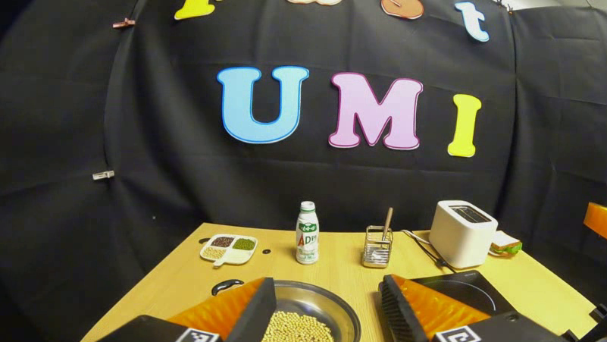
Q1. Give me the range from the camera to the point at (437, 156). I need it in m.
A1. around 0.863 m

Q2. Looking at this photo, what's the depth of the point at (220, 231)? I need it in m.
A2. around 0.816 m

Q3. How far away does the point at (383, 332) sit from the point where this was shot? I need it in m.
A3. around 0.358 m

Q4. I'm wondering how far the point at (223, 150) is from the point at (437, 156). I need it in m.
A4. around 0.832 m

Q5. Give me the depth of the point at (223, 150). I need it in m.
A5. around 0.858 m

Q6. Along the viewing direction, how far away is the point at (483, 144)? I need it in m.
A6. around 0.846 m

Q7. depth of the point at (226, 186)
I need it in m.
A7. around 0.880 m

